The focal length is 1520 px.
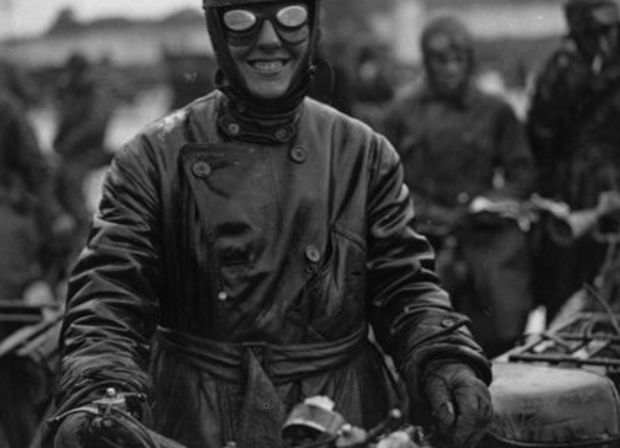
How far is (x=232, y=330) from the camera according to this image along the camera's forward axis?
3415 millimetres

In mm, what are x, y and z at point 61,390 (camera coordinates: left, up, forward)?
(491, -330, 3015)

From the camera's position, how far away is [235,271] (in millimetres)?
3395

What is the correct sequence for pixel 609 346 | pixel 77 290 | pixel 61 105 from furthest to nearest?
pixel 61 105 > pixel 609 346 > pixel 77 290

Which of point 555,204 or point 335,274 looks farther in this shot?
point 555,204

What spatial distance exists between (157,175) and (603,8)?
5.01 meters

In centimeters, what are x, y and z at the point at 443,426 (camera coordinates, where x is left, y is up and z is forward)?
(-28, -42, 316)

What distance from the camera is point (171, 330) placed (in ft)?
11.5

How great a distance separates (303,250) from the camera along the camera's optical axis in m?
3.42

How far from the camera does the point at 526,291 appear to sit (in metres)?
7.47

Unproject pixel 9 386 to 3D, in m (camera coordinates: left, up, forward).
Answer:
(1.05, -0.57, 5.32)

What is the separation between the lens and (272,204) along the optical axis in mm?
3429

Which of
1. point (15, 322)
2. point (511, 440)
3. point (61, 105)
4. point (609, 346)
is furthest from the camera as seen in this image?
point (61, 105)

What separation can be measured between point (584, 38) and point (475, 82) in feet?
2.05

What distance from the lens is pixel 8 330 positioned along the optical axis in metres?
6.17

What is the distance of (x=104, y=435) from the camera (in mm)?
2792

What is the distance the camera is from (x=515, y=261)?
7.45 metres

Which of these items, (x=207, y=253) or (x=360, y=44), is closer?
(x=207, y=253)

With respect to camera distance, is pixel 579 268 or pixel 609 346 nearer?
pixel 609 346

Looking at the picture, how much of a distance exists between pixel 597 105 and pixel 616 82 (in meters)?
0.18

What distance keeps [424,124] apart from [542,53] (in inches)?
88.8

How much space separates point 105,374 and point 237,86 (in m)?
0.79

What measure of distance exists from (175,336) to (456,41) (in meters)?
4.88
